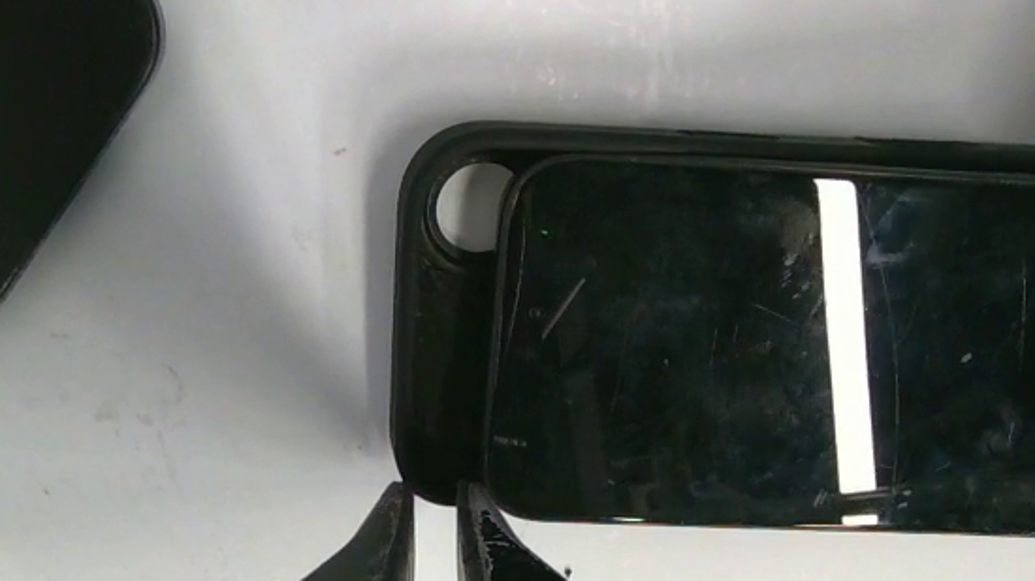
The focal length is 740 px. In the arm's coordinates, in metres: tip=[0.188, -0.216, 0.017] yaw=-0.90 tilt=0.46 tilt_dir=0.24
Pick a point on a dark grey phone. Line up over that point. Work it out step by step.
Dark grey phone: pixel (738, 339)
Where the gripper would land: (435, 487)
Gap right in the picture ≈ 0.055 m
Gap up in the picture ≈ 0.032 m
Picture right, in the arm's axes = (cos(yaw), sin(yaw)) = (cos(-0.90), sin(-0.90)) = (0.622, -0.783)
Picture up, in the arm's axes = (-sin(yaw), cos(yaw)) = (0.783, 0.622)
Move = gap right · picture right + gap up · picture up = 0.055 · (0.622, -0.783) + 0.032 · (0.783, 0.622) = (0.059, -0.023) m
Goal = tip + move = (0.188, -0.216) + (0.059, -0.023) = (0.247, -0.239) m
Length of the move = √(0.059² + (-0.023)²) = 0.063 m
Lined up to begin with (within 0.02 m)? 0.063 ≥ 0.02, so no
